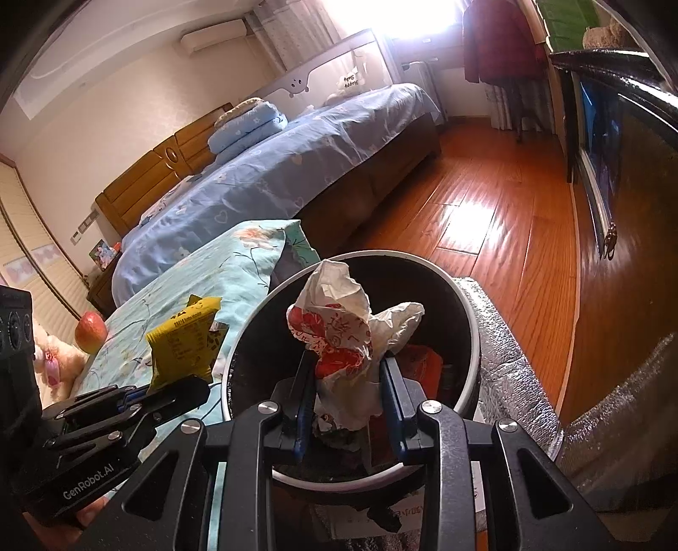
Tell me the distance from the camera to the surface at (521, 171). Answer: 1.031 metres.
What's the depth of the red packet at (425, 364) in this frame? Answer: 0.232 metres.
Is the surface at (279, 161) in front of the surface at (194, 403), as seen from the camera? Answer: No.
